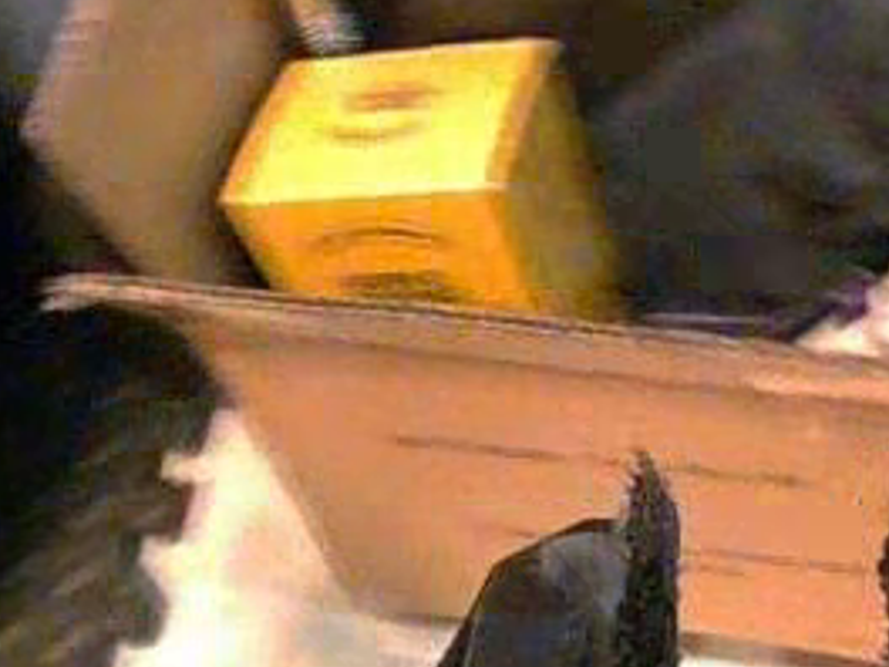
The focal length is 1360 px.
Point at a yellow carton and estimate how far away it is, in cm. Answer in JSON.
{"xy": [415, 186], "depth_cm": 42.8}
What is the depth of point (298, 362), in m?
0.443
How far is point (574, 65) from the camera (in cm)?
47.3
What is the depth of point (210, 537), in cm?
75.6
